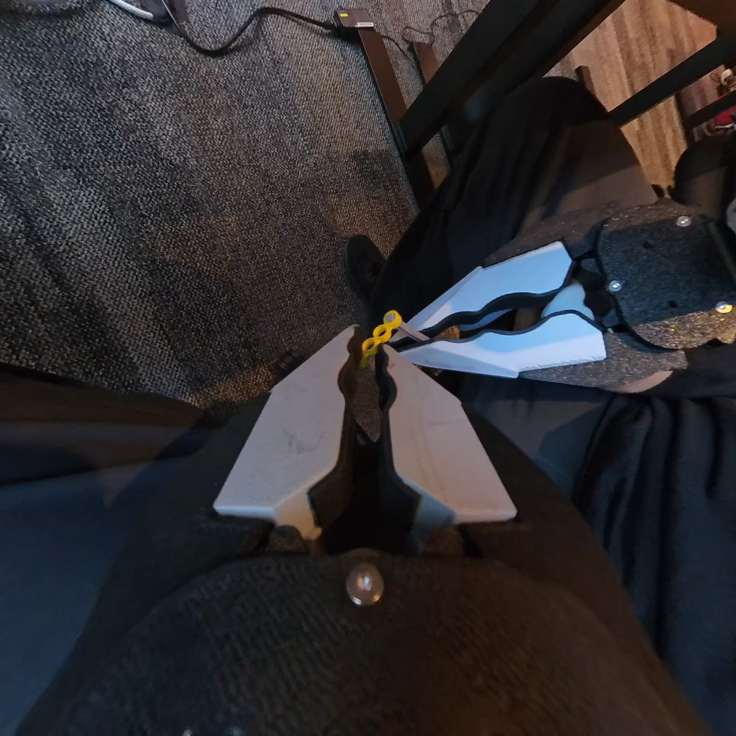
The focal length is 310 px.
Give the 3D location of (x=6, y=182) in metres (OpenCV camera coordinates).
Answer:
(-0.561, -0.288, 0.479)

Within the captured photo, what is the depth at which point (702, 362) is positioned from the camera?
0.17 meters

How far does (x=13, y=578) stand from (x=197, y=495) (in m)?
0.08

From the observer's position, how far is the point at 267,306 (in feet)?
2.18

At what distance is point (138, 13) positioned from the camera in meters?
0.57

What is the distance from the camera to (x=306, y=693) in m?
0.04

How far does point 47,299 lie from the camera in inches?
19.41

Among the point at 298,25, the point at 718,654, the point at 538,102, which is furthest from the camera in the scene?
the point at 298,25

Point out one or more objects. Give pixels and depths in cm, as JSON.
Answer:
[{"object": "small black box", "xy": [354, 19], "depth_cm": 79.3}, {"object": "grey speckled carpet", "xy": [179, 179], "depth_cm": 59.7}, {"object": "yellow holed strip", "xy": [380, 334], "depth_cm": 14.0}]

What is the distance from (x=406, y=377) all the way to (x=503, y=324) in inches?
6.55

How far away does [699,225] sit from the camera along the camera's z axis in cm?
14.4

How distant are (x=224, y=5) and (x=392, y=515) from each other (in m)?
1.05

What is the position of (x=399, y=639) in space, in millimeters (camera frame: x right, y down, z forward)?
(4, 39, 44)

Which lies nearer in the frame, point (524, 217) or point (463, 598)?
point (463, 598)

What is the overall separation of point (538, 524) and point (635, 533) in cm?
13.2

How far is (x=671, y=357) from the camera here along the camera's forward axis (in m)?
0.14

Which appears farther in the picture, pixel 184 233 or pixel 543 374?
pixel 184 233

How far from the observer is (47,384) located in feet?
0.46
